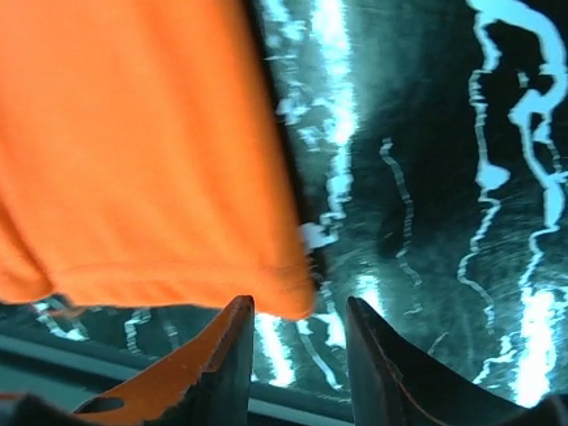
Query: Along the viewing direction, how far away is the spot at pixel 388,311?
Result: 16.2 cm.
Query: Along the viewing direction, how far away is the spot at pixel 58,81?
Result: 15.6 cm.
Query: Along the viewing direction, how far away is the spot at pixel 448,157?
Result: 12.6 cm.
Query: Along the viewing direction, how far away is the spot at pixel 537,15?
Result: 10.2 cm.
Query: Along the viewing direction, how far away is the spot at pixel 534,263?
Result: 13.1 cm.
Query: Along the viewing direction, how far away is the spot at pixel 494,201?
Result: 12.7 cm.
